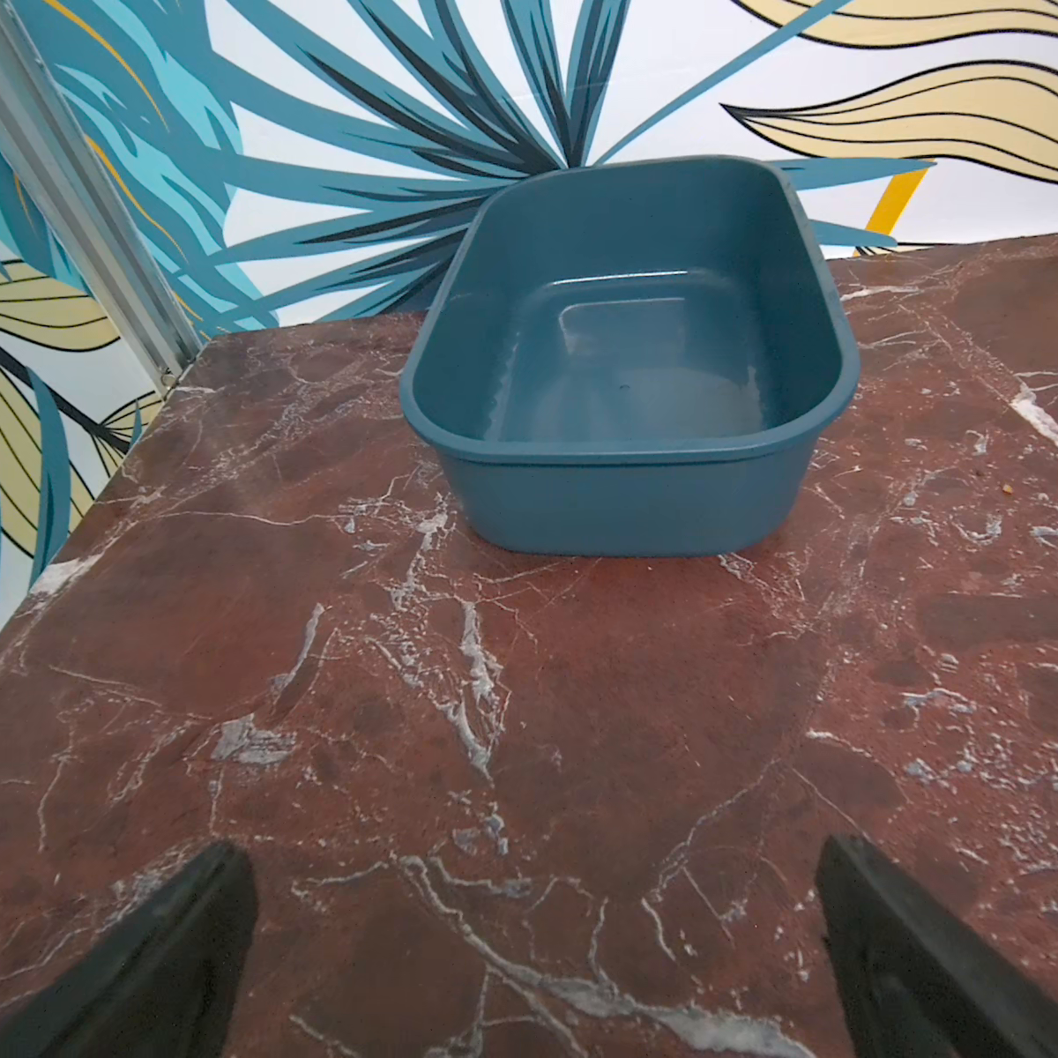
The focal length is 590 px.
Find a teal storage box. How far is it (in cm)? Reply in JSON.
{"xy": [632, 372], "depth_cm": 32.9}
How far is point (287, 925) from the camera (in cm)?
17.2
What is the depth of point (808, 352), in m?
0.243
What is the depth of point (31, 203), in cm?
36.9
